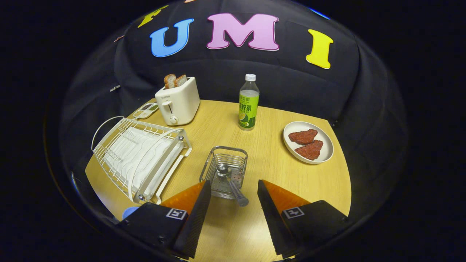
From the viewpoint of someone facing the lens, which side is the green-labelled bottle near (248, 103) on when compared to the white toaster, right or left?
Answer: left
Along the image's horizontal, which way should someone push the green-labelled bottle near (248, 103) to move it toward the white toaster, left or right?
Answer: left
